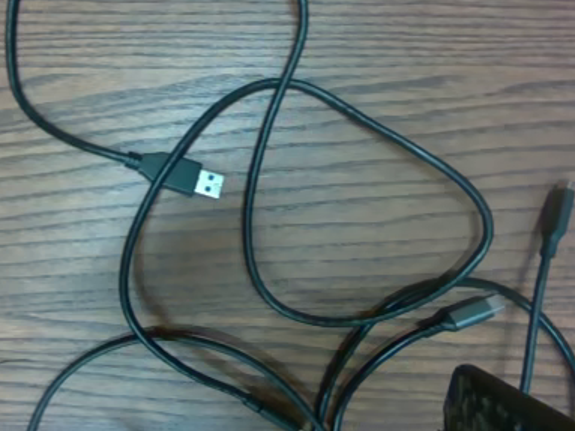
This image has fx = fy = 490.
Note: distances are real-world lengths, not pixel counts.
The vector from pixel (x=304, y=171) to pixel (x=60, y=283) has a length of 133 mm.
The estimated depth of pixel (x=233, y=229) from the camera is 241 mm.
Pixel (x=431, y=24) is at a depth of 249 mm.
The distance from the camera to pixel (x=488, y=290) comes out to 263 mm.
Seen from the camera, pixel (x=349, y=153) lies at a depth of 247 mm.
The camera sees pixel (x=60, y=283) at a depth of 229 mm.
